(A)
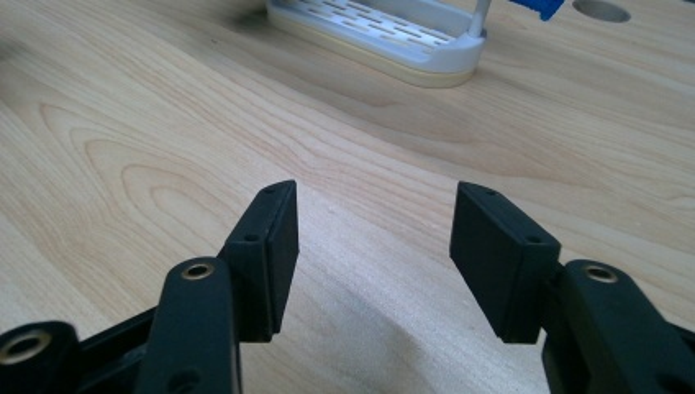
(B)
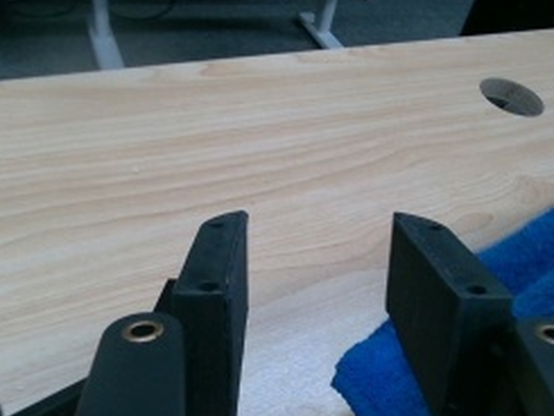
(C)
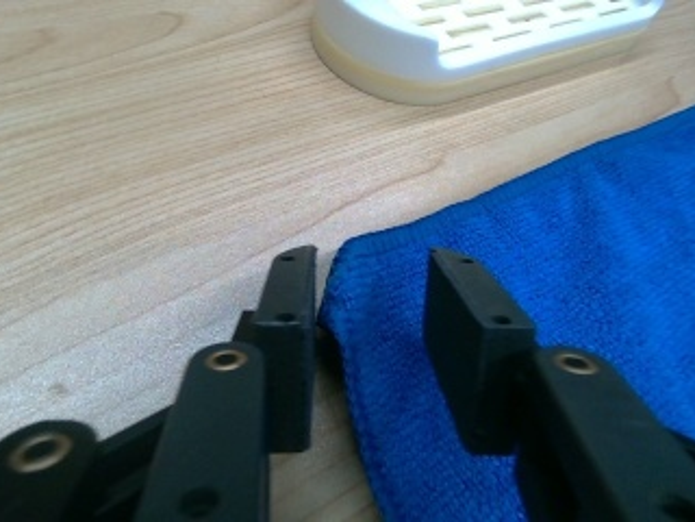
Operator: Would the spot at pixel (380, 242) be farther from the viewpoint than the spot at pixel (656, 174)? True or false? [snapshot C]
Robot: false
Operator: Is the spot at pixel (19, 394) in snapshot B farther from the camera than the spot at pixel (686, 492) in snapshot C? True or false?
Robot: true
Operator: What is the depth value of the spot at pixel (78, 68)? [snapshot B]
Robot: 54.1 inches
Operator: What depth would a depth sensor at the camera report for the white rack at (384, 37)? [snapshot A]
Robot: 9.4 inches
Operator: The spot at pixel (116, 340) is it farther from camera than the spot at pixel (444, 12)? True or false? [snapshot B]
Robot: false
